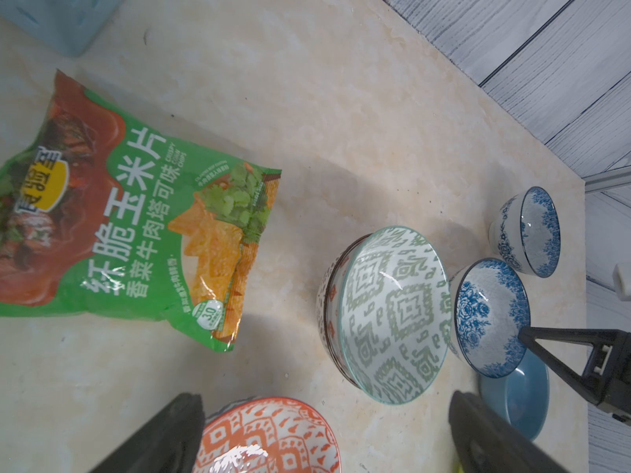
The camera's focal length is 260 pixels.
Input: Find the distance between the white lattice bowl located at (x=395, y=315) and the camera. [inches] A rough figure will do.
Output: 9
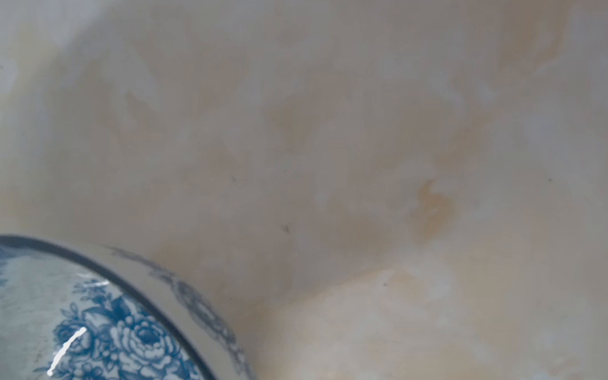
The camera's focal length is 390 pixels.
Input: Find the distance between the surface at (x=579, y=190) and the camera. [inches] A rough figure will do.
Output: 4
